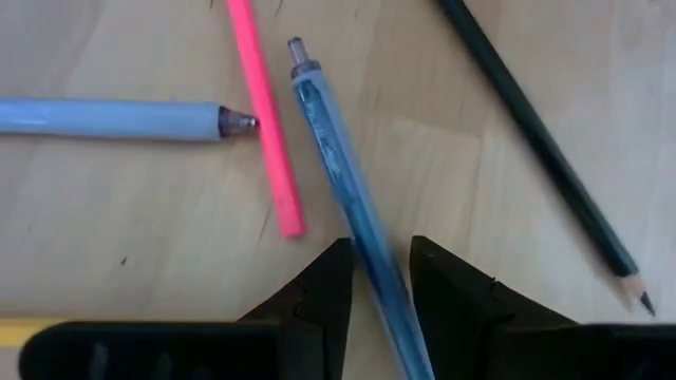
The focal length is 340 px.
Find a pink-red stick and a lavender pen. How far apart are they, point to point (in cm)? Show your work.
Pink-red stick: at (264, 116), depth ≈ 9.9 cm
Lavender pen: at (111, 119), depth ≈ 9.3 cm
Difference across the image ≈ 4.1 cm
Depth difference = 9.9 - 9.3 = 0.6 cm
Total distance = √(difference across the image² + depth difference²) = √(4.1² + 0.6²) = 4.1 cm
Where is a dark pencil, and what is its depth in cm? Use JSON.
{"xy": [544, 143], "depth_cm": 11.4}
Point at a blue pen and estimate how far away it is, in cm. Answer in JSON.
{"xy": [343, 185], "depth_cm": 9.7}
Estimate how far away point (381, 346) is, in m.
0.095
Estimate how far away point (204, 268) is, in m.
0.092
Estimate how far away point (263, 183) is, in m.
0.099
